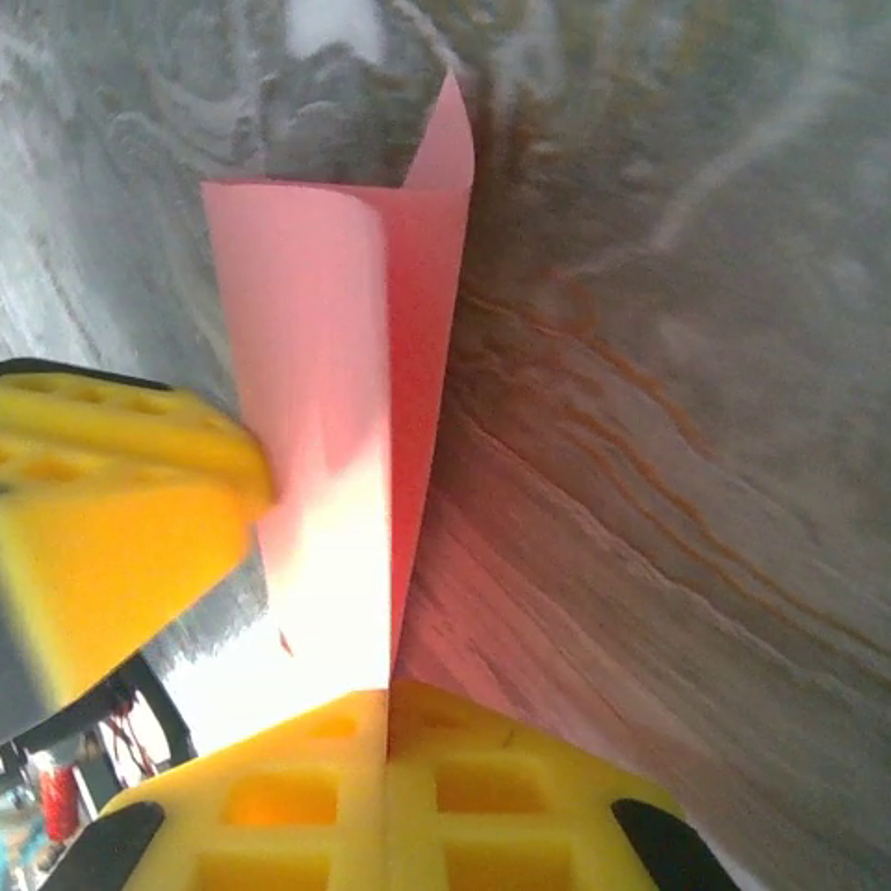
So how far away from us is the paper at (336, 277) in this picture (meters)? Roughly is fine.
0.10 metres.

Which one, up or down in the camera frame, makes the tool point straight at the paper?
Up.

